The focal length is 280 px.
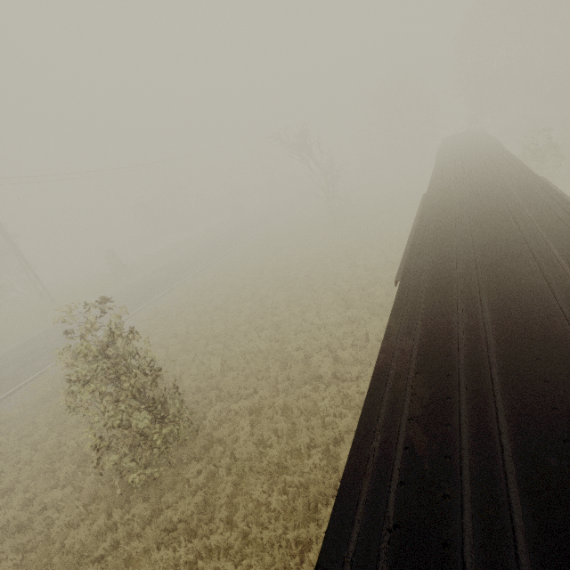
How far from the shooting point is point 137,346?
16.7 meters

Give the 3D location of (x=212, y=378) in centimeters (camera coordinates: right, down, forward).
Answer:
(-330, 424, 1298)

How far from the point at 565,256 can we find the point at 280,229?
2942cm

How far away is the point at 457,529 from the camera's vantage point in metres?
2.07

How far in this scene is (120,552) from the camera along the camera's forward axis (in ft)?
25.0

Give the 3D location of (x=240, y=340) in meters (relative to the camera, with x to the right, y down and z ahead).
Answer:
(-2.34, 2.90, 14.84)

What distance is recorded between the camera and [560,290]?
13.2ft

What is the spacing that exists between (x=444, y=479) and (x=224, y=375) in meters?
11.7

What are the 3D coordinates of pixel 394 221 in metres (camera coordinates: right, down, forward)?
(9.89, -5.73, 25.62)

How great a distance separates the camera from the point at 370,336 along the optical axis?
12.7m

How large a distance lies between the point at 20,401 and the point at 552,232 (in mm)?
22334

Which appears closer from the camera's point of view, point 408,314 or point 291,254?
point 408,314

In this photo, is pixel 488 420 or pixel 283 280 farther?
pixel 283 280

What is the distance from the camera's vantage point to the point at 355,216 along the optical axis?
29062mm

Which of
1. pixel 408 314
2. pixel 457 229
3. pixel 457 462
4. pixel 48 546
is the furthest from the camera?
pixel 48 546

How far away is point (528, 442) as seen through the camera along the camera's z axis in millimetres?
2410

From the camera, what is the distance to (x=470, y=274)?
4965mm

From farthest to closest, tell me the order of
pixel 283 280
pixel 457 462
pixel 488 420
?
pixel 283 280 > pixel 488 420 > pixel 457 462

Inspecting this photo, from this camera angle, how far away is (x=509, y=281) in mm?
4445

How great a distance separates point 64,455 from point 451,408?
42.5 feet

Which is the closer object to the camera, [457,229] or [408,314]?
[408,314]

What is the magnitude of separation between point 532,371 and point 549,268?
2.57 meters

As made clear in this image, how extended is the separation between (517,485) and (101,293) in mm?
32876
